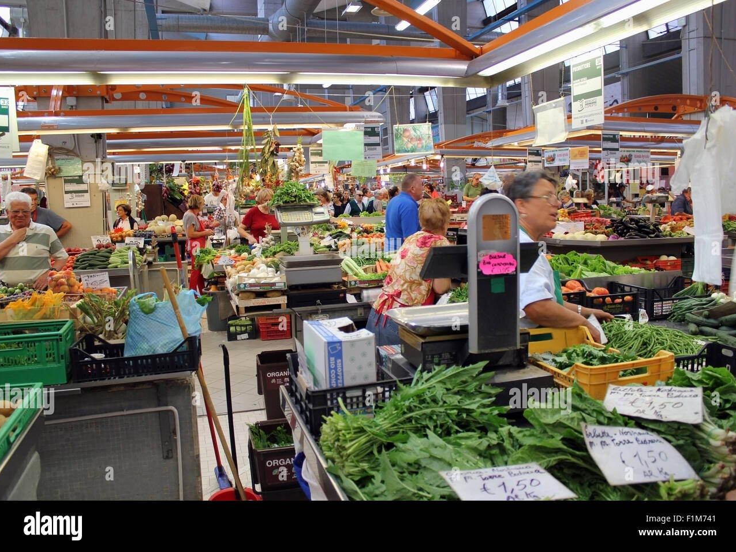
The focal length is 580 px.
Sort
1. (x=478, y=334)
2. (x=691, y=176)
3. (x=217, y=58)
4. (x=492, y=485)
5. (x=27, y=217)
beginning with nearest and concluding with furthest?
(x=492, y=485) → (x=478, y=334) → (x=691, y=176) → (x=217, y=58) → (x=27, y=217)

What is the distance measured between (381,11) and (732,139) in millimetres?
7635

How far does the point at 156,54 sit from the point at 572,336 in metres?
3.49

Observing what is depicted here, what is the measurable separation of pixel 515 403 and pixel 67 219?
351 inches

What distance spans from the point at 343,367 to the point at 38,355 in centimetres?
178

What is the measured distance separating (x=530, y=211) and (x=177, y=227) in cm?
1260

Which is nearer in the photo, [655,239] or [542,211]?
[542,211]

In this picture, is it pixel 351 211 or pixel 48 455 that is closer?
pixel 48 455

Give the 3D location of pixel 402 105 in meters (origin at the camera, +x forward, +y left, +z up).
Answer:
(37.34, -2.19, 10.98)

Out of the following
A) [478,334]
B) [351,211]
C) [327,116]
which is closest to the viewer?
[478,334]

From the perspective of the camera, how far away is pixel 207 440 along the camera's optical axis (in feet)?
15.8

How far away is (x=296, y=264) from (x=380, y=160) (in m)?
5.52

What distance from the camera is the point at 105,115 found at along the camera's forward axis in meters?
8.00

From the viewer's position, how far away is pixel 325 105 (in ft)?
30.0

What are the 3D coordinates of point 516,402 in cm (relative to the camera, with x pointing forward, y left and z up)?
(236, -60, -51)

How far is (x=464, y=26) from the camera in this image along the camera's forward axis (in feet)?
70.1

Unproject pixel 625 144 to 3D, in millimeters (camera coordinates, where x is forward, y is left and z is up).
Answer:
(13744, -6109, 3115)

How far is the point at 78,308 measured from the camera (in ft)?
11.8

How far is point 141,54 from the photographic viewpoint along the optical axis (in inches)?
167

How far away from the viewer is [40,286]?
5.75m

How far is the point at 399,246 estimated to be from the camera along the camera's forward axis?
6.98 m

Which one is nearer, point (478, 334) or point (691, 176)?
point (478, 334)

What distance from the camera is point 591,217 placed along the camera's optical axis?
39.8ft
